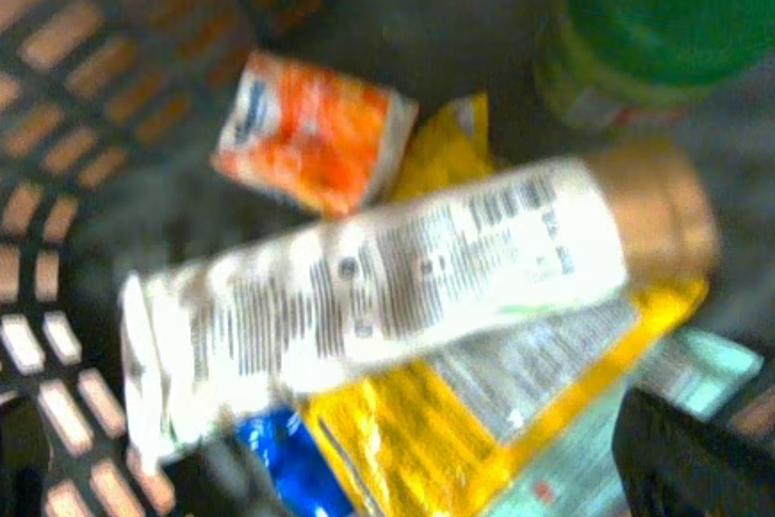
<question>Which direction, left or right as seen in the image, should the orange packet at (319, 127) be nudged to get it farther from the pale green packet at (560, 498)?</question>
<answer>Left.</answer>
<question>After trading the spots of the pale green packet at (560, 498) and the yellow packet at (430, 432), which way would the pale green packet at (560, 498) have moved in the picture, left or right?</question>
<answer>Left.</answer>
